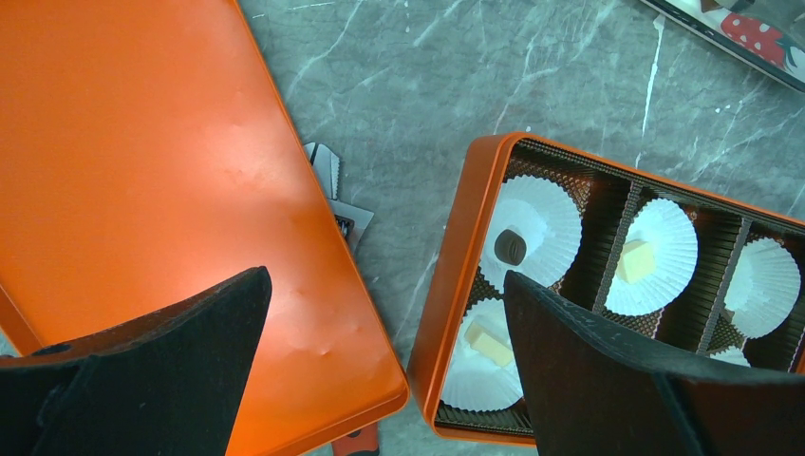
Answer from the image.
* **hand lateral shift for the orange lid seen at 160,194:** left 14cm
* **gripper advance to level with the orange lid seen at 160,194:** 9cm
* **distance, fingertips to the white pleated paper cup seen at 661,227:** 27cm
